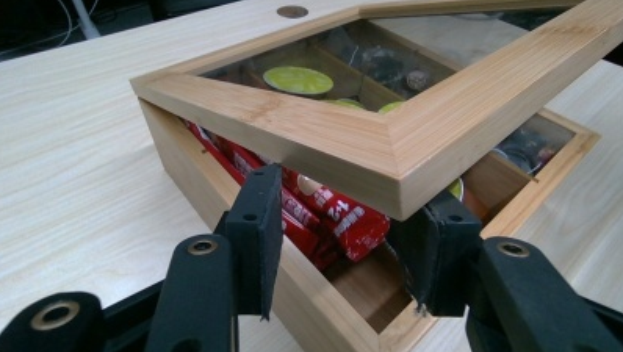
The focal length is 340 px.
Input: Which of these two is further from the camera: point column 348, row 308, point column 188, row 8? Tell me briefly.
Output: Point column 188, row 8.
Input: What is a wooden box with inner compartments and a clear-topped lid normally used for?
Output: It is normally used for storing and displaying small items such as tea bags, coffee sachets or snacks.
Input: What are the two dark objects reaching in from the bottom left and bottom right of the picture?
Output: They are the black fingers of a robotic or hand-held gripper.
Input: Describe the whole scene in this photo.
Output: A robot gripper with two black fingers is at a light wooden box on a pale wood-grain table. The box's lid, a wooden frame with a clear panel, sits askew on top, leaving part of the box open. Inside are compartments holding red packets, round items with lime-green tops and some dark wrapped items.
